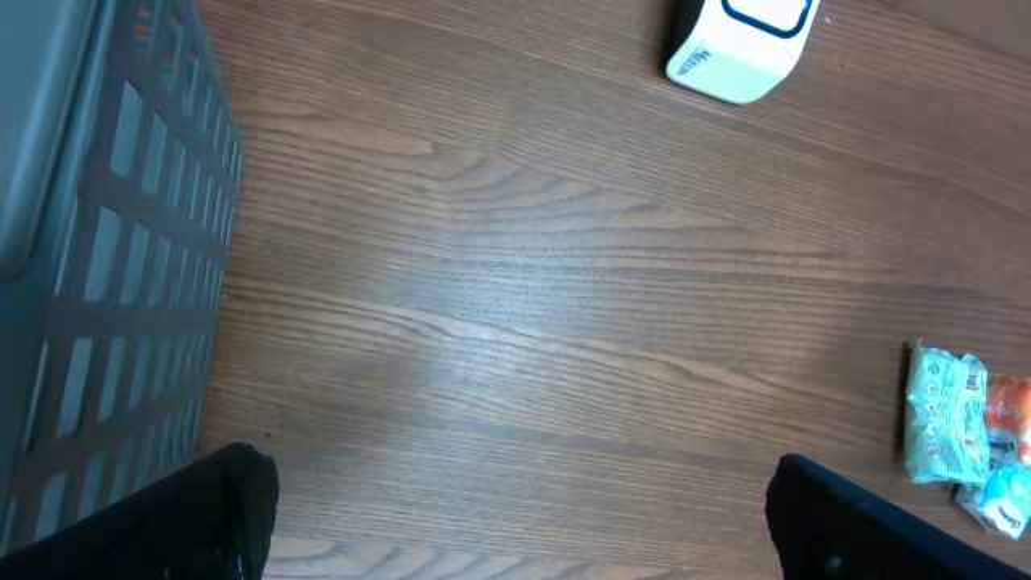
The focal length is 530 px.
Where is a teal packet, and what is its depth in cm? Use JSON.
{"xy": [946, 392], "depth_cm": 45.8}
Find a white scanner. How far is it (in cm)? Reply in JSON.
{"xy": [738, 37], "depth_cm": 38.1}
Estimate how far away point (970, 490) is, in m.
0.454
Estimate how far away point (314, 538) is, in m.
0.344
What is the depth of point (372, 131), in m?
0.372
